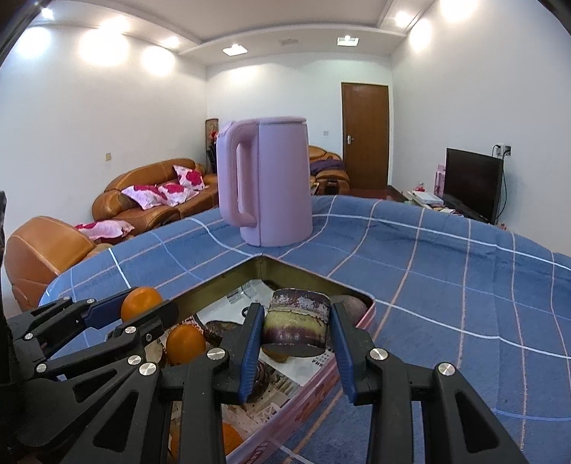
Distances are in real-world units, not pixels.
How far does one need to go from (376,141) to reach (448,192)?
255.1cm

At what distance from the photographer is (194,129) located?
373.4 cm

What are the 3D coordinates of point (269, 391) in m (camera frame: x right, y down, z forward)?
(-0.014, 0.123, 0.149)

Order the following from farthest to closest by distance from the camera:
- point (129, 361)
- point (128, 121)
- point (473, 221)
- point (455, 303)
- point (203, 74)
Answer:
point (203, 74) → point (128, 121) → point (473, 221) → point (455, 303) → point (129, 361)

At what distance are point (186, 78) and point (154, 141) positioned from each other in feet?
4.907

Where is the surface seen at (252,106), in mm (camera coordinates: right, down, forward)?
(-632, -2378, 3923)

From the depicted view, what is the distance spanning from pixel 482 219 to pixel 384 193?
285.4 centimetres

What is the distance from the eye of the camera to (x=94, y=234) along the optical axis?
3.420 ft

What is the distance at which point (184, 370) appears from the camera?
0.222 feet

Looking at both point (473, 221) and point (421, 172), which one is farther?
point (421, 172)

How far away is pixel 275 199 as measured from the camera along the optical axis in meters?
0.368

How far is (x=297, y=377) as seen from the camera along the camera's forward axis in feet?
0.529

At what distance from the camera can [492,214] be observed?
3.499ft

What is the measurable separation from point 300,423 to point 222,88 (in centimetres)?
494.6

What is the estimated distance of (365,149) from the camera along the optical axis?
392.5 cm

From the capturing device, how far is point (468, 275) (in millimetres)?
255

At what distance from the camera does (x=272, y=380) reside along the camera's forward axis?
0.159m

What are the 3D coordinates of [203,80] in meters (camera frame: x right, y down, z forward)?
(-1.651, -3.059, 3.751)

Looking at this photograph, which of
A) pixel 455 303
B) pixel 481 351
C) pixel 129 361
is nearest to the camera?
pixel 129 361

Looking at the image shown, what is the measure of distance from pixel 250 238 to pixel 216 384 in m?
0.344

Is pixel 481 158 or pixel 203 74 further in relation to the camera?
pixel 203 74

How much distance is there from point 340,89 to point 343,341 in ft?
14.788
